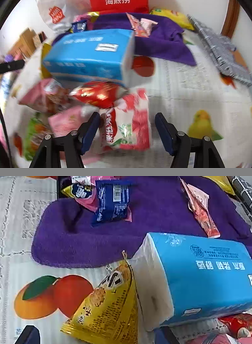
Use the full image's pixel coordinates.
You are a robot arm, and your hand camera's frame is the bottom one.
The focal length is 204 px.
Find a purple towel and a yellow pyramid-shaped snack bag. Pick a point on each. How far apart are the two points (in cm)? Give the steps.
Purple towel: pixel (134, 226), depth ≈ 27.0 cm
Yellow pyramid-shaped snack bag: pixel (111, 311), depth ≈ 16.3 cm
Gap in the image plane ≈ 10.6 cm
Depth gap = 27.0 - 16.3 = 10.7 cm
Distance = √(gap in the image plane² + depth gap²) = √(10.6² + 10.7²) = 15.1 cm
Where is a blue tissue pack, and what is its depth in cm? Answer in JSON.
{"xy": [200, 275], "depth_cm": 17.0}
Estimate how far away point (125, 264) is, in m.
0.156
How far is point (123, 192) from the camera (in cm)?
24.1
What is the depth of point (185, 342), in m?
0.195
